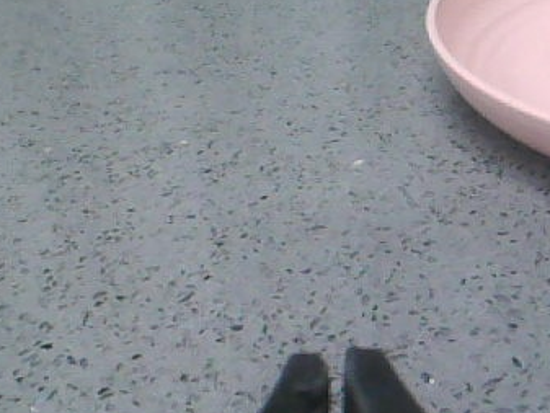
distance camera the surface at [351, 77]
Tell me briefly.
Seen from the camera, the surface at [351, 77] lies at a depth of 0.311 m.

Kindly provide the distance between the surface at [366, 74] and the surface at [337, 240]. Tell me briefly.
Measured point to point, the surface at [366, 74] and the surface at [337, 240] are 0.109 m apart.

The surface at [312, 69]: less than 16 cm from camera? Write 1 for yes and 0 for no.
0

